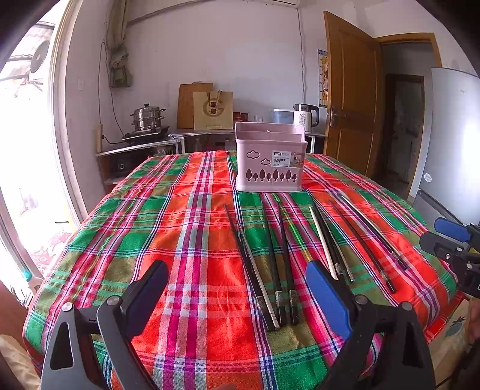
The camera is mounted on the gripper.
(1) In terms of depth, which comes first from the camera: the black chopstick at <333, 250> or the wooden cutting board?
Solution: The black chopstick is closest.
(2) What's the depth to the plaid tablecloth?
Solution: Approximately 13.8 centimetres.
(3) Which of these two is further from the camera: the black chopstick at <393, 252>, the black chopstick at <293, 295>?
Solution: The black chopstick at <393, 252> lies farther out.
